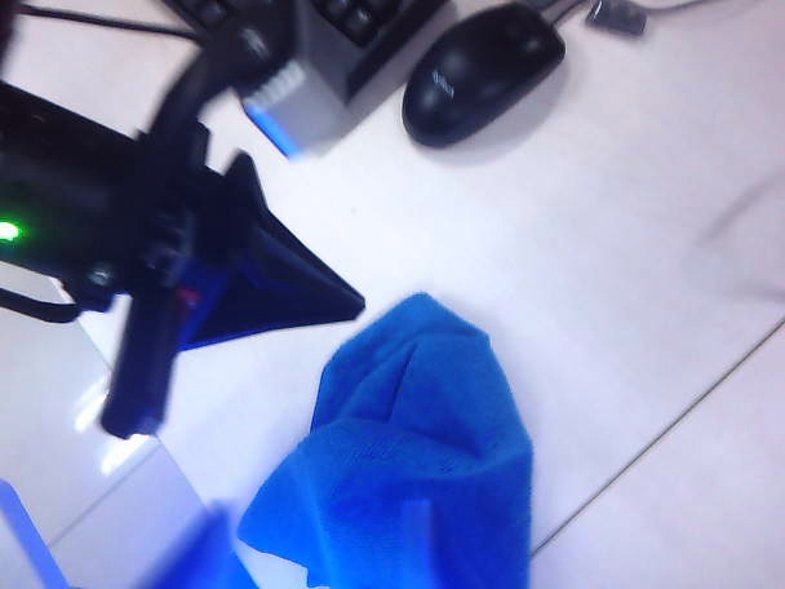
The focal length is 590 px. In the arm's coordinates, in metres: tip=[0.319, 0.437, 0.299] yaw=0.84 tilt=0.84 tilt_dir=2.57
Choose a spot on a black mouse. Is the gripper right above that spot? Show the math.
Black mouse: at (491, 58)
Spot straight below the gripper: (435, 466)
Gap right in the image ≈ 0.033 m
Gap up in the image ≈ 0.236 m
Image right, in the arm's axes = (cos(yaw), sin(yaw)) = (cos(0.84), sin(0.84)) = (0.667, 0.745)
Image up, in the arm's axes = (-sin(yaw), cos(yaw)) = (-0.745, 0.667)
Move = gap right × image right + gap up × image up = 0.033 × (0.667, 0.745) + 0.236 × (-0.745, 0.667) = (-0.154, 0.182) m
Goal = tip + move = (0.319, 0.437) + (-0.154, 0.182) = (0.165, 0.619) m
Length of the move = √((-0.154)² + 0.182²) = 0.238 m
Lined up (within 0.02 m)? 0.238 ≥ 0.02, so no
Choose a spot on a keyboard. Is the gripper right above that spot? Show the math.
Keyboard: at (362, 14)
Spot straight below the gripper: (435, 466)
Gap right in the image ≈ -0.046 m
Gap up in the image ≈ 0.270 m
Image right, in the arm's axes = (cos(yaw), sin(yaw)) = (cos(0.84), sin(0.84)) = (0.667, 0.745)
Image up, in the arm's axes = (-sin(yaw), cos(yaw)) = (-0.745, 0.667)
Move = gap right × image right + gap up × image up = -0.046 × (0.667, 0.745) + 0.270 × (-0.745, 0.667) = (-0.232, 0.146) m
Goal = tip + move = (0.319, 0.437) + (-0.232, 0.146) = (0.087, 0.583) m
Length of the move = √((-0.232)² + 0.146²) = 0.274 m
Lined up (within 0.02 m)? 0.274 ≥ 0.02, so no
